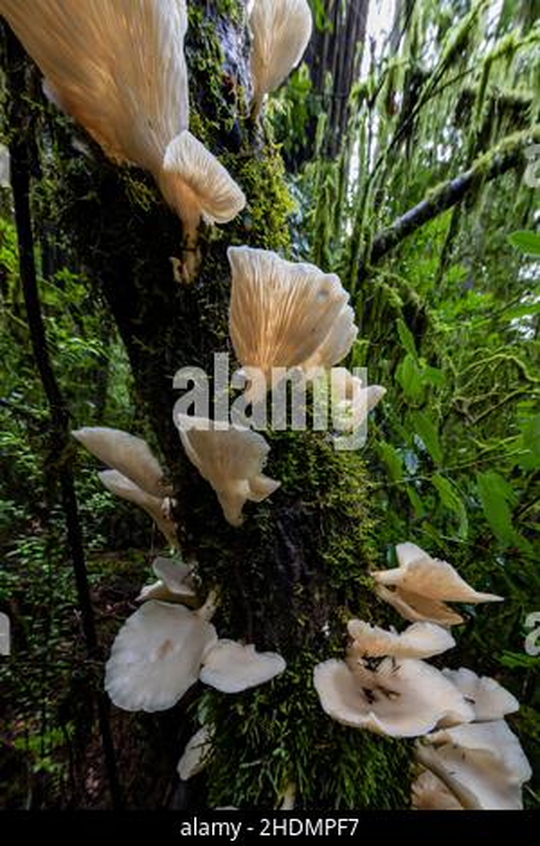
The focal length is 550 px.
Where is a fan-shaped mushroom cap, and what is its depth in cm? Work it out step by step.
Location: (389, 697)
Edges: (315, 686), (470, 708)
Size in pixels = √((470 - 315)² + (708 - 686)²) = 157 px
Physical size ≈ 9.1 cm
Depth = focal length × physical size / size in pixels = 550 × 9.1 / 157 = 31.9 cm
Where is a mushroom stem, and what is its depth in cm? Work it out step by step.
Location: (447, 778)
Edges: (416, 747), (477, 809)
Size in pixels = √((477 - 416)² + (809 - 747)²) = 87 px
Physical size ≈ 5.3 cm
Depth = focal length × physical size / size in pixels = 550 × 5.3 / 87 = 33.5 cm
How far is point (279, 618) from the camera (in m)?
0.332
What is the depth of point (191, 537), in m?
0.357
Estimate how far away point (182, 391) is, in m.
0.359
